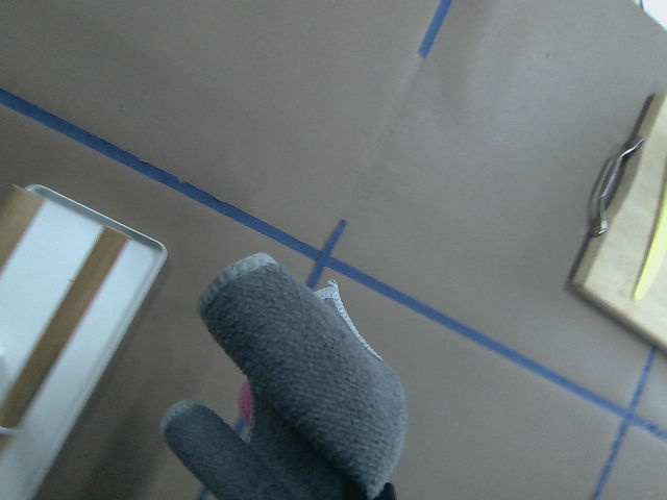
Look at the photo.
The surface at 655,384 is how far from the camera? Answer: roughly 575 mm
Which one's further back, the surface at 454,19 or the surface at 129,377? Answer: the surface at 454,19
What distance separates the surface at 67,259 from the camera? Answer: roughly 363 mm
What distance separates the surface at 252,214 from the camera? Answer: roughly 411 mm
